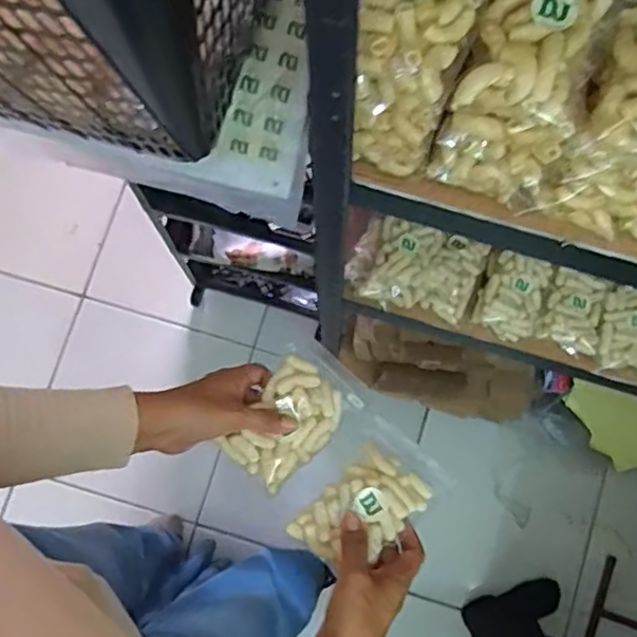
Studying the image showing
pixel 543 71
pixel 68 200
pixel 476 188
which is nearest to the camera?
pixel 543 71

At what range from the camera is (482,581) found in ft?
4.093

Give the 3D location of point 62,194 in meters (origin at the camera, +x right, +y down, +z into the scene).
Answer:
(-0.555, -0.262, 1.458)

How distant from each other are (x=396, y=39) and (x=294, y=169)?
24.6 cm

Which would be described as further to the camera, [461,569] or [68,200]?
[68,200]

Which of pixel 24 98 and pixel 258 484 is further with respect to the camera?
pixel 258 484

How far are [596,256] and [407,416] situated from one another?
74.8 cm

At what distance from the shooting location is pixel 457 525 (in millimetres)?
1268

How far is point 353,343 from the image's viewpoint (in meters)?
1.140

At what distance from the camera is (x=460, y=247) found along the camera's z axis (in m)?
0.901

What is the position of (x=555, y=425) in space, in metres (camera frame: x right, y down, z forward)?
(0.455, 0.207, 1.228)

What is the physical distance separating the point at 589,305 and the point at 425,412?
1.599 feet

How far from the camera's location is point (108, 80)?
468mm

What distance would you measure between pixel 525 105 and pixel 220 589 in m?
0.761

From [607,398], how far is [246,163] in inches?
33.11

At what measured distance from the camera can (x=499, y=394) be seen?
4.128 feet

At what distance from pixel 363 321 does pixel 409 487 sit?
21.57 inches

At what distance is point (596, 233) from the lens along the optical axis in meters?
0.579

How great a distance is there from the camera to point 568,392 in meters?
1.213

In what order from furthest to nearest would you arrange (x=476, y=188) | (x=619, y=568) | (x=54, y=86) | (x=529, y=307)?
(x=619, y=568)
(x=529, y=307)
(x=476, y=188)
(x=54, y=86)

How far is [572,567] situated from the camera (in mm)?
1260

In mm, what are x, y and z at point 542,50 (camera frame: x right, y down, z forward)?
(146, -172, 449)

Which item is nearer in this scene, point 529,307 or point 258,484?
point 529,307
